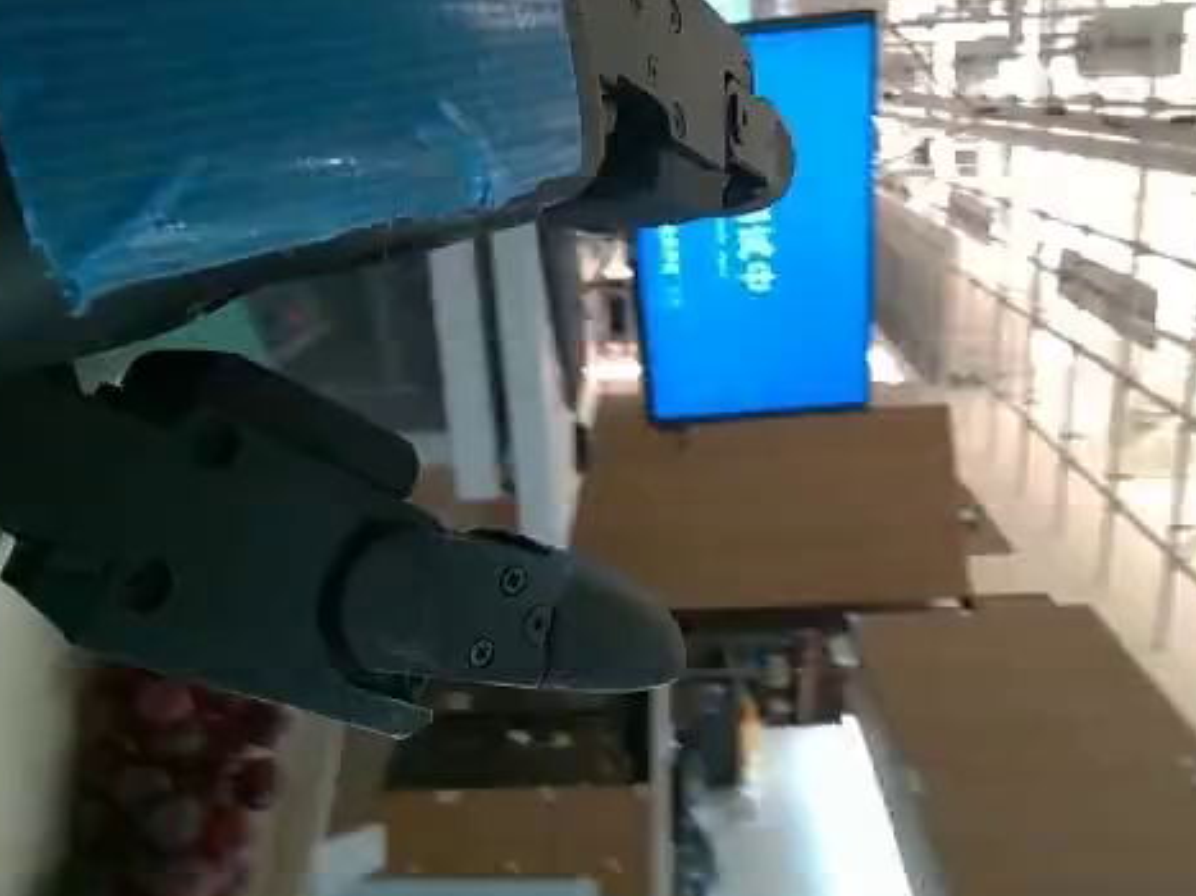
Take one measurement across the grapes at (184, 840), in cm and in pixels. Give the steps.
True size ≈ 6.3 cm
Opposite edges: (67, 813), (254, 856)
Size in pixels = √((254 - 67)² + (856 - 813)²) = 192 px
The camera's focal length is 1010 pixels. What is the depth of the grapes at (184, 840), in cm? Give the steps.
Distance = focal length · true size / size in pixels = 1010 · 6.3 / 192 = 33.1 cm
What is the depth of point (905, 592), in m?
3.786
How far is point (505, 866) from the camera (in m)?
2.610
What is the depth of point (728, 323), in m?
1.488
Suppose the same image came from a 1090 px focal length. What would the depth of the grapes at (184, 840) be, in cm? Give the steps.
Distance = focal length · true size / size in pixels = 1090 · 6.3 / 192 = 35.8 cm
